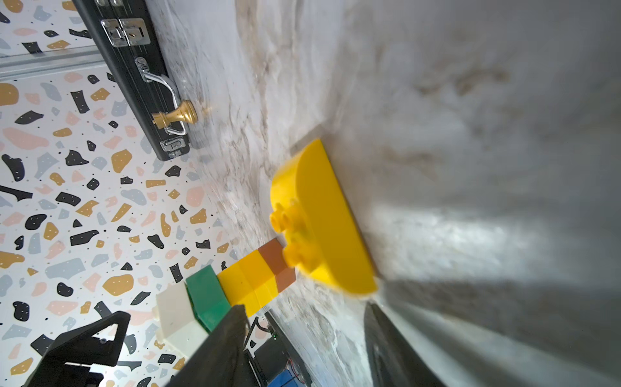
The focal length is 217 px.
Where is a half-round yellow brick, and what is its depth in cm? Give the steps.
Position in the image: (322, 218)
Opposite edges: (286, 240), (352, 213)
Size in the image = √((352 − 286)² + (240 − 213)²) = 71 px
Real size ≈ 2.9 cm
Distance = focal length × real size / size in the image = 217 × 2.9 / 71 = 8.9 cm
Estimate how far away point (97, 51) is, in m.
0.57
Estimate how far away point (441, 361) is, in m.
0.08
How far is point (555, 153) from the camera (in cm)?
3.7
